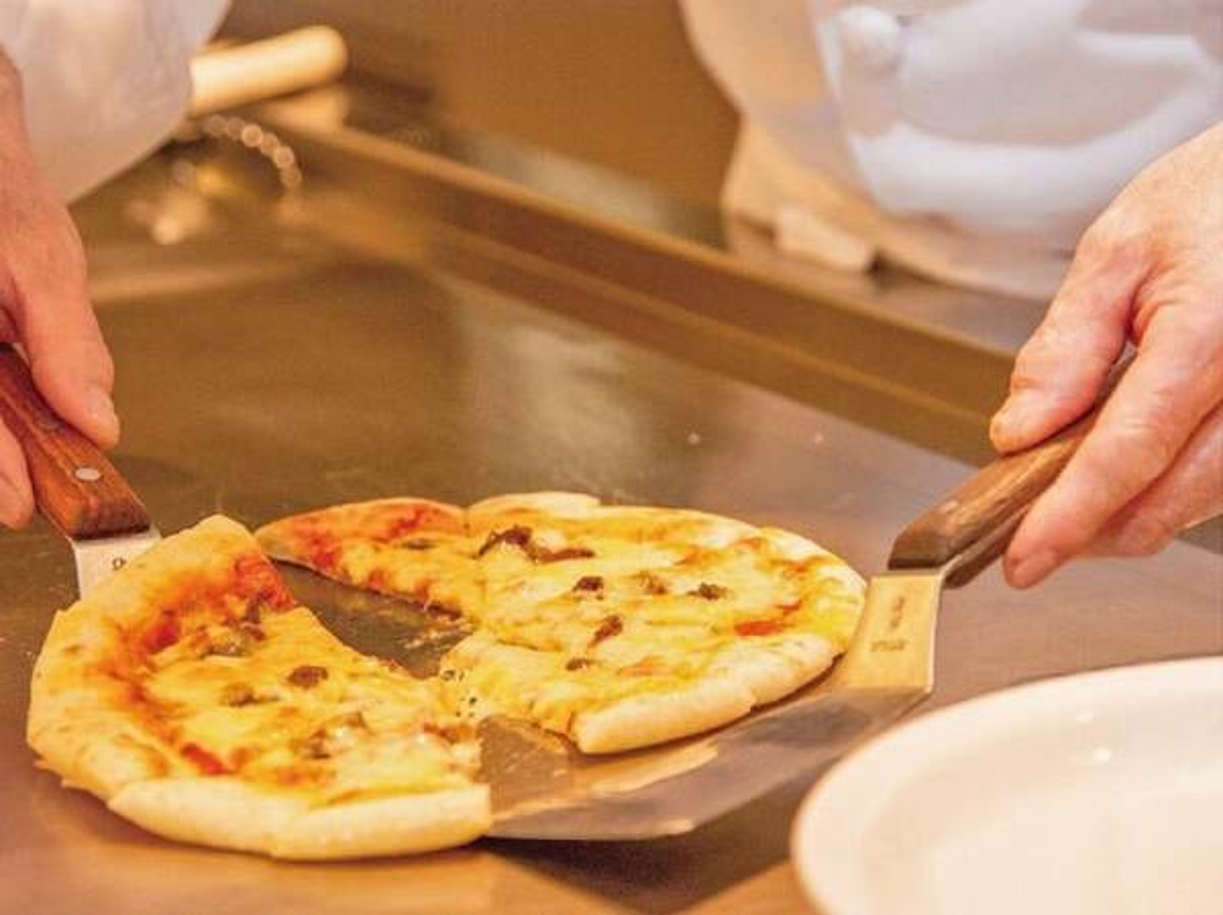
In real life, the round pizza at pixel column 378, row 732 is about 26 cm long.
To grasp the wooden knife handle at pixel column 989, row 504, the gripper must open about 2 cm.
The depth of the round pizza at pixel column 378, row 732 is 113 cm.
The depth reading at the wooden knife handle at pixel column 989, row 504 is 113 cm.
